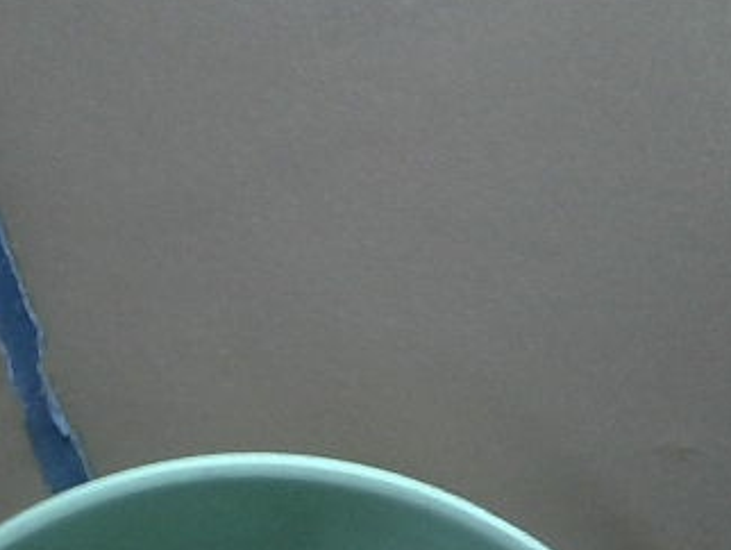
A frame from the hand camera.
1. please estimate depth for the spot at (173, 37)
21.2 cm
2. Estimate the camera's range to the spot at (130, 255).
20.4 cm
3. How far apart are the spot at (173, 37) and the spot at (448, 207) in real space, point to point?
6.6 cm
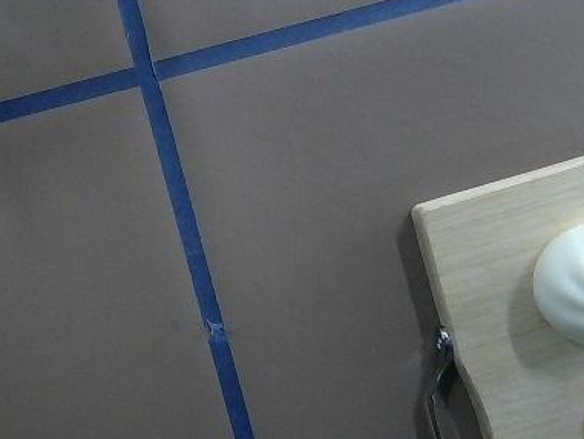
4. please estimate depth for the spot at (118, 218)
35.5 cm
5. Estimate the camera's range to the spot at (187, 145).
35.5 cm
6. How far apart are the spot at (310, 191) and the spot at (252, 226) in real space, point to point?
3.5 cm
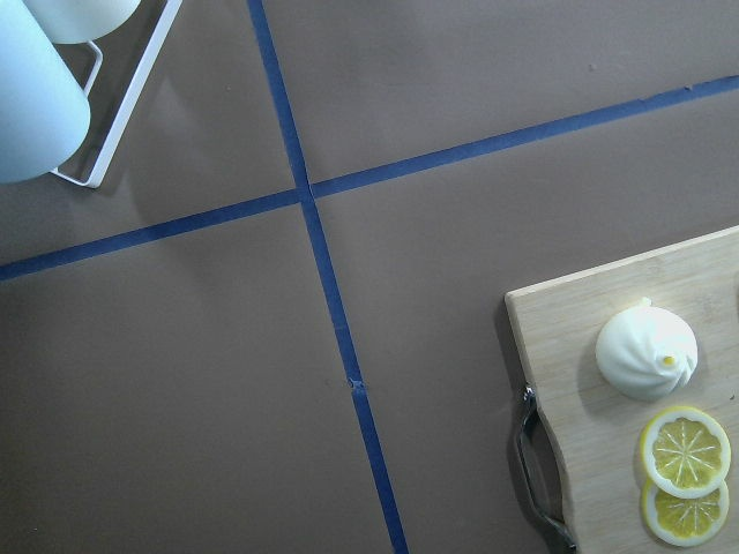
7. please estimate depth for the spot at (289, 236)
35.9 cm
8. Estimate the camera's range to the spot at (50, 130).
25.3 cm
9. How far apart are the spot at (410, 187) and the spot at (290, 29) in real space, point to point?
13.0 cm
